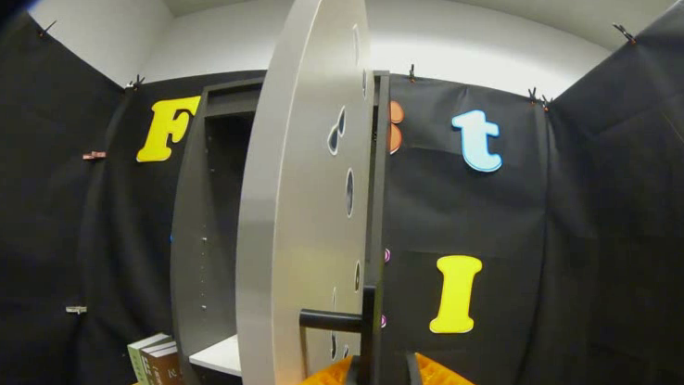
the spot at (137, 290) range from camera ... 30.9in.
closer to camera (the spot at (502, 77) vs the spot at (171, 204)) ... The spot at (171, 204).
depth to the spot at (546, 146) ... 40.7in.
sensor-to-spot at (154, 103) distance ... 38.6in.
line length the spot at (137, 290) to the spot at (563, 310) ... 57.7in.
